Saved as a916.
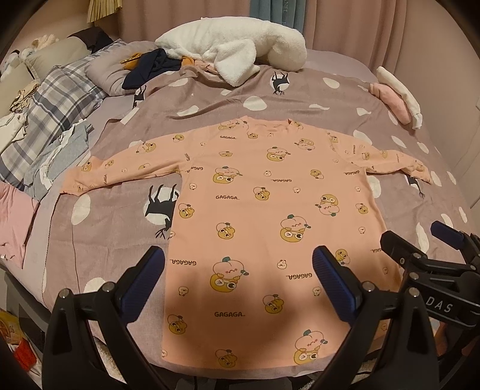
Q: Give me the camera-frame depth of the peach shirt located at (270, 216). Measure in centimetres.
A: 26.1 cm
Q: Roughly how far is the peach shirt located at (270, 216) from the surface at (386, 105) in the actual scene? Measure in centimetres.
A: 71.7 cm
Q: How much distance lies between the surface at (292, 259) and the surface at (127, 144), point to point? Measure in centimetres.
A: 42.2 cm
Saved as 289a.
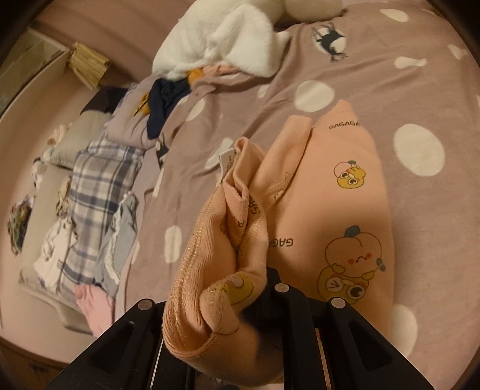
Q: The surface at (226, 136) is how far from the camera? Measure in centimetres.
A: 32.6 cm
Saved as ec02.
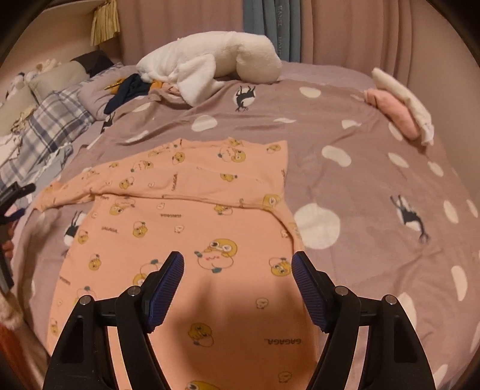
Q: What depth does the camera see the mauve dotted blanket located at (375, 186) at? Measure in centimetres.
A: 26.3 cm
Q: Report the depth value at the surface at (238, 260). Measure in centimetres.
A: 19.6 cm
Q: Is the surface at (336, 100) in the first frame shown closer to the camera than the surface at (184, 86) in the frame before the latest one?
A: no
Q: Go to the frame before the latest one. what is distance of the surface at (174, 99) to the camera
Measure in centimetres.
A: 46.1 cm
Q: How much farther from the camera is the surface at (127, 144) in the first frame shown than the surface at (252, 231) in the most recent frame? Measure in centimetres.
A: 14.7 cm
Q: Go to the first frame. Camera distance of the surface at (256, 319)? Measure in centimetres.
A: 17.9 cm
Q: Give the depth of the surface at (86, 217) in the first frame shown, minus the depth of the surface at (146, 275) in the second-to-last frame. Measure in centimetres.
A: -7.3 cm
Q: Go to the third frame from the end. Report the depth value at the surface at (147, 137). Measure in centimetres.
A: 38.2 cm
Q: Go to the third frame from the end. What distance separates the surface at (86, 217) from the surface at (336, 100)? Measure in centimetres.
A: 75.9 cm
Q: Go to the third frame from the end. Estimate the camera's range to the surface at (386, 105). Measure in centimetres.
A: 50.2 cm
